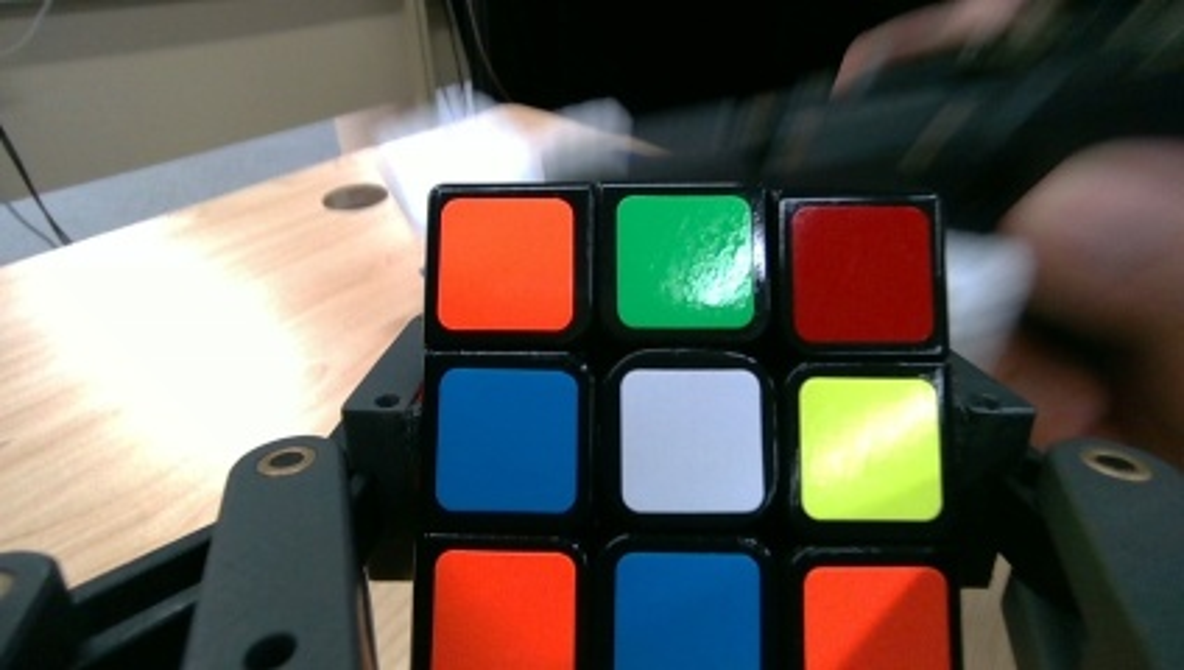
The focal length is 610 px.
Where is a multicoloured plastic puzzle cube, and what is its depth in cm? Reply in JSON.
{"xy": [688, 503], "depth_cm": 7.2}
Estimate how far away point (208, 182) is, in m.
1.519
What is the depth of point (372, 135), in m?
1.807
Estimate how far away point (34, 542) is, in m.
0.222
